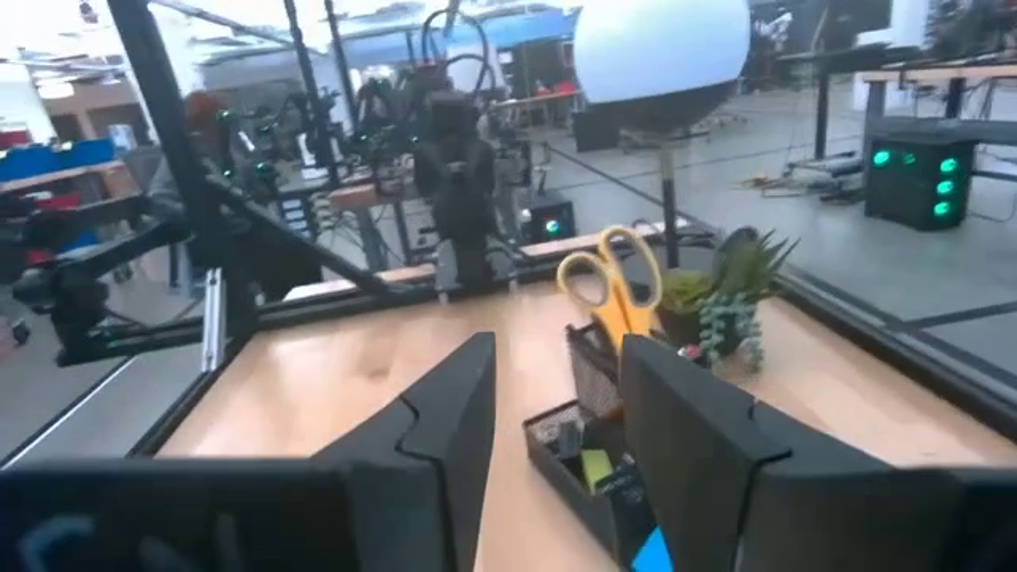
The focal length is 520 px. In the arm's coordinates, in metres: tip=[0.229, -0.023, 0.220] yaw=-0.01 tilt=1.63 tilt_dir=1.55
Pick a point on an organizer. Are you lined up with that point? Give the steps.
Organizer: at (593, 453)
Spot straight below the gripper: below the picture
Offset right in the picture ≈ 0.028 m
Offset up in the picture ≈ 0.238 m
Picture right, in the arm's axes = (cos(yaw), sin(yaw)) = (cos(-0.01), sin(-0.01)) = (1.000, -0.010)
Picture up, in the arm's axes = (-sin(yaw), cos(yaw)) = (0.010, 1.000)
Move = offset right · picture right + offset up · picture up = 0.028 · (1.000, -0.010) + 0.238 · (0.010, 1.000) = (0.030, 0.238) m
New position = tip + move = (0.229, -0.023) + (0.030, 0.238) = (0.259, 0.215) m
Distance to move = √(0.030² + 0.238²) = 0.240 m
Lined up (within 0.02 m)? 0.240 ≥ 0.02, so no
